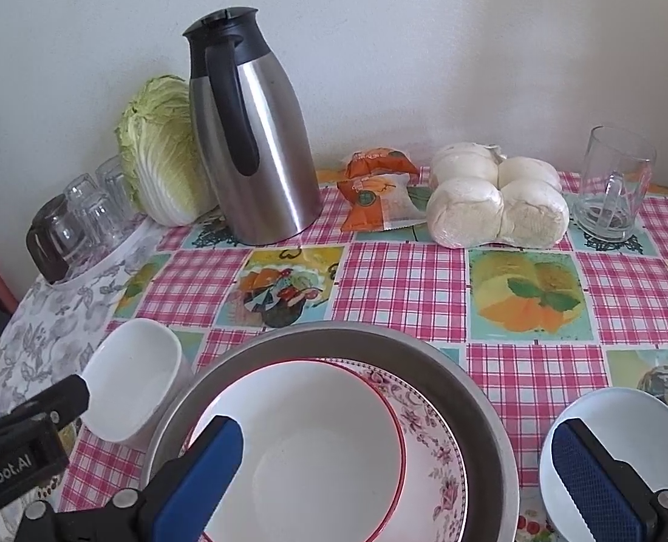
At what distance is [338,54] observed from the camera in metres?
0.46

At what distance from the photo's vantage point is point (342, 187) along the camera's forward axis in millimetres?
452

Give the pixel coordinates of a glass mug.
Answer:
(616,186)

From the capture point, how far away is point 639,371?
0.23 m

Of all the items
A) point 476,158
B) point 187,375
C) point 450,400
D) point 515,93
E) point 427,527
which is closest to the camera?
point 427,527

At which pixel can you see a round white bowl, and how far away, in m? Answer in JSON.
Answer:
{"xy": [637, 428], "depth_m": 0.168}

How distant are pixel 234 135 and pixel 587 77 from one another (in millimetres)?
464

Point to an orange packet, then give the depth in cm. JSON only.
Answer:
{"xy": [379, 192], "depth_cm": 40.2}

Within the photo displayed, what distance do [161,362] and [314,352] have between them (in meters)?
0.17

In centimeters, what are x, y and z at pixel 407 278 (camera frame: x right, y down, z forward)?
(7.0, 0.7, 35.5)

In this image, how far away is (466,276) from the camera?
34.2 cm

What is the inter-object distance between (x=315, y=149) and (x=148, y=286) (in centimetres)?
32.1

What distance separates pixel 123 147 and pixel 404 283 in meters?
0.38

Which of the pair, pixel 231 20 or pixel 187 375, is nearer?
pixel 187 375

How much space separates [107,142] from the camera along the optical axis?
0.62 metres

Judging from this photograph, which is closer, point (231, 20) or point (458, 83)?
point (231, 20)

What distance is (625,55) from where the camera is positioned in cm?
33.6

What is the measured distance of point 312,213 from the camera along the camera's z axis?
457 millimetres

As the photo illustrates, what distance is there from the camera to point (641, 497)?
5.0 cm

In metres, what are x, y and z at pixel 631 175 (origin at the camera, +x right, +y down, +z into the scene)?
(0.291, -0.108, 0.279)

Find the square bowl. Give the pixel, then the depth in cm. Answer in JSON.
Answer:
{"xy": [133, 374], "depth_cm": 32.0}
